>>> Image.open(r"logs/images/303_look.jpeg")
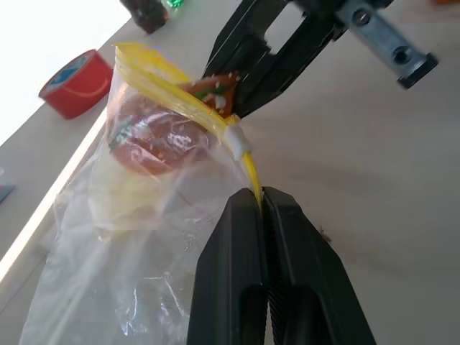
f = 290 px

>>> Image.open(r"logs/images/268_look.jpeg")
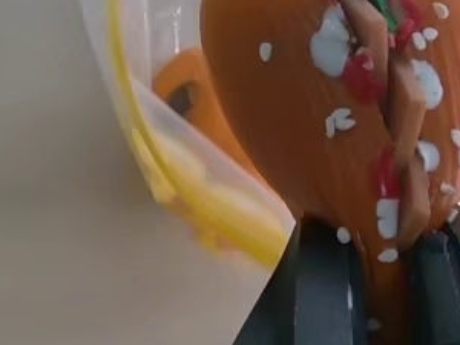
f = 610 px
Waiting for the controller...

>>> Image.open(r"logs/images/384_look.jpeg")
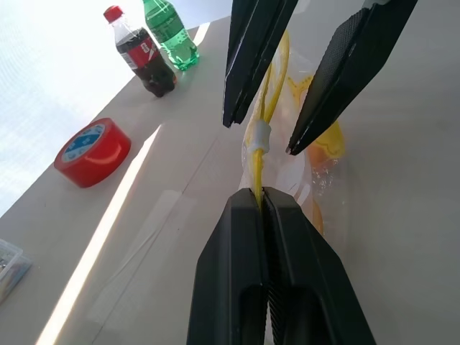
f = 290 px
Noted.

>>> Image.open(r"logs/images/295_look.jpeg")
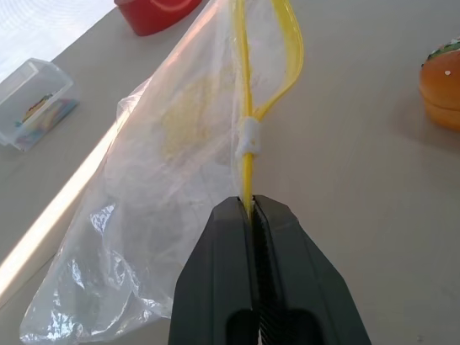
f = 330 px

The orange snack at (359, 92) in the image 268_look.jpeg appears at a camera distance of 7 centimeters.
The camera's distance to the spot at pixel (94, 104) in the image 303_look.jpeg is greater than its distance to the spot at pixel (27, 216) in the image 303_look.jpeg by 12 centimeters.
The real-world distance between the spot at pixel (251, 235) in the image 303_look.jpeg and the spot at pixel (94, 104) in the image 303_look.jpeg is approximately 45 centimeters.
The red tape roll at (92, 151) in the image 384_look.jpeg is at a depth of 42 centimeters.
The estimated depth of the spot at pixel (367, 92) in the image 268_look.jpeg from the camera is 7 centimeters.
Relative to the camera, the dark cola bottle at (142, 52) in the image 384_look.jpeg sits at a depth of 47 centimeters.
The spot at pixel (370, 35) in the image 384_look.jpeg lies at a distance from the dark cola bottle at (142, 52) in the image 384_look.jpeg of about 46 centimeters.
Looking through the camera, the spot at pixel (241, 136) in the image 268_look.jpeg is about 8 centimeters away.
